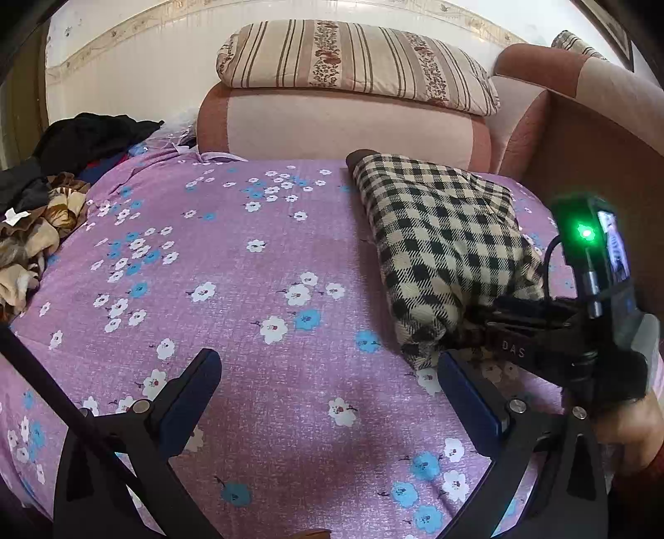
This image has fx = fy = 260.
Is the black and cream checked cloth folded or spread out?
It is folded.
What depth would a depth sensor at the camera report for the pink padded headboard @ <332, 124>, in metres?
0.509 metres.
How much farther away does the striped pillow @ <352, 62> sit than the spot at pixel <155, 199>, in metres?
0.066 metres.
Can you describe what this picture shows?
A bed with a purple floral sheet has a folded checked cloth on it, a striped pillow on top of the headboard and a heap of clothes at the left, with gripper fingers in the foreground and a hand holding a device at the right.
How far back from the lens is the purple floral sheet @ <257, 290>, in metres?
0.237 metres.
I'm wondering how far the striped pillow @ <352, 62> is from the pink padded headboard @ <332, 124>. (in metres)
0.170 metres.
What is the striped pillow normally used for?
Resting your head on
